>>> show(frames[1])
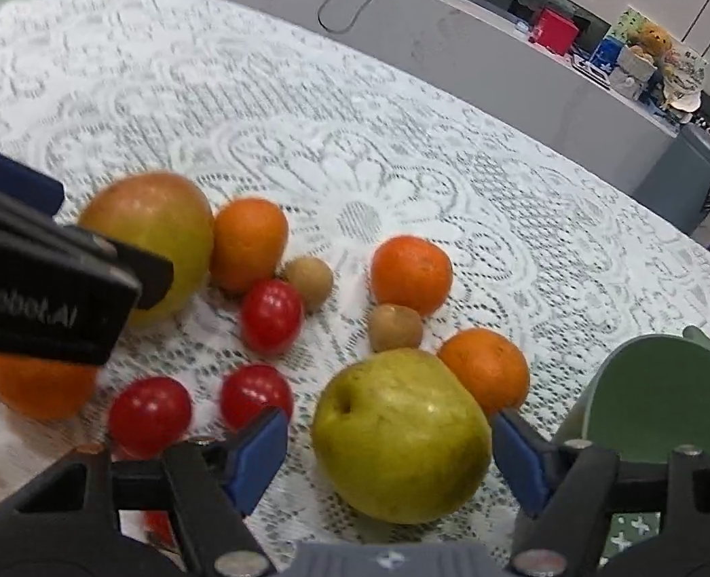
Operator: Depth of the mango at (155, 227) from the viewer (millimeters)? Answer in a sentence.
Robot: The z-distance from the camera to the mango at (155, 227) is 182 mm.
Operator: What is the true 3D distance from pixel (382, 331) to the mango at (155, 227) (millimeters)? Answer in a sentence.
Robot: distance from pixel (382, 331) to the mango at (155, 227) is roughly 115 mm
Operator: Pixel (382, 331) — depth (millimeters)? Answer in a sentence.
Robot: Along the camera's viewing axis, pixel (382, 331) is 240 mm out.
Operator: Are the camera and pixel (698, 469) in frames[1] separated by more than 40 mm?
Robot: yes
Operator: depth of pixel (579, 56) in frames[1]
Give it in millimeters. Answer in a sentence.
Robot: The image puts pixel (579, 56) in frames[1] at a depth of 1574 mm.
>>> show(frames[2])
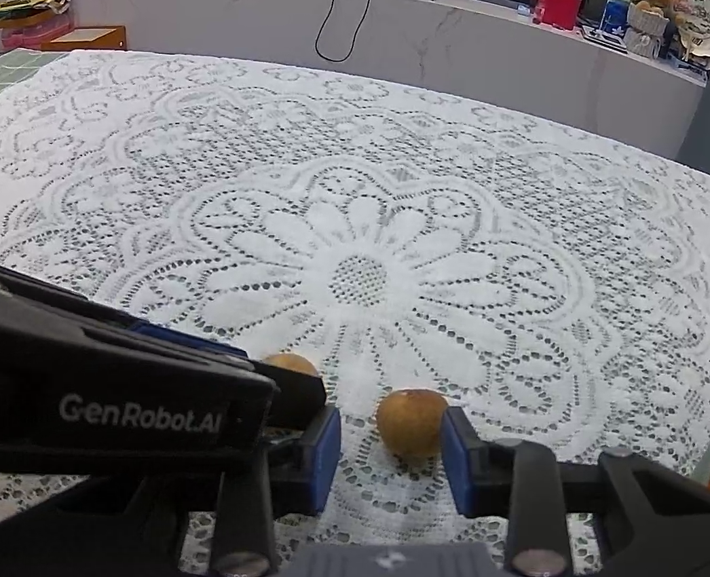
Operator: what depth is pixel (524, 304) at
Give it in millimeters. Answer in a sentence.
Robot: The camera's distance to pixel (524, 304) comes out to 249 mm.
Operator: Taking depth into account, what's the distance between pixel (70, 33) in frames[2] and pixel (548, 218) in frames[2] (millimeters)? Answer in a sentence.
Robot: Going straight from pixel (70, 33) in frames[2] to pixel (548, 218) in frames[2] covers 2106 mm.
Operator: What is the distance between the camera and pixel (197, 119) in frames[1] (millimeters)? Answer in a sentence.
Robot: From the look of it, pixel (197, 119) in frames[1] is 337 mm from the camera.
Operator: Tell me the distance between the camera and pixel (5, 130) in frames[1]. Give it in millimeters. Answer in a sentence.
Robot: Pixel (5, 130) in frames[1] lies at roughly 265 mm from the camera.
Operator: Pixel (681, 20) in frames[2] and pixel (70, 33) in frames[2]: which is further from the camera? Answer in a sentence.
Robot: Between pixel (681, 20) in frames[2] and pixel (70, 33) in frames[2], the object deeper in the scene is pixel (70, 33) in frames[2].
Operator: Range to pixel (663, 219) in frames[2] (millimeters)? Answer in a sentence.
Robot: The z-distance from the camera to pixel (663, 219) in frames[2] is 337 mm.
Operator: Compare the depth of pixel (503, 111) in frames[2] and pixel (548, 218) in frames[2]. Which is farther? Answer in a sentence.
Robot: Between pixel (503, 111) in frames[2] and pixel (548, 218) in frames[2], the greater distance from the camera belongs to pixel (503, 111) in frames[2].
